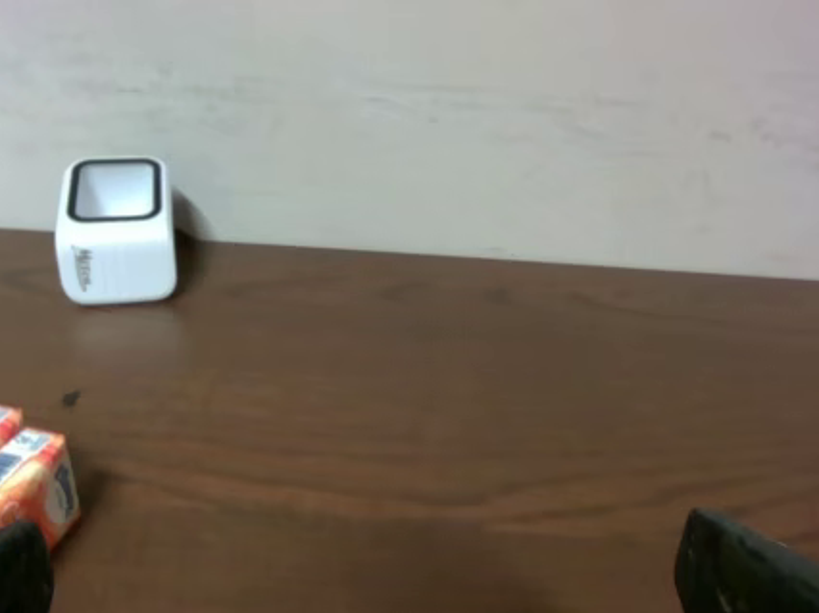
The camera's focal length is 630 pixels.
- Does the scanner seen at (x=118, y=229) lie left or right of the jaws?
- Left
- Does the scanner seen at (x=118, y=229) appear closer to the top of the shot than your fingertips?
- Yes
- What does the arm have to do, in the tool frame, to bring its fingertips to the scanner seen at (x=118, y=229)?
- 18.2 cm left; 4.7 cm down; 39.7 cm forward
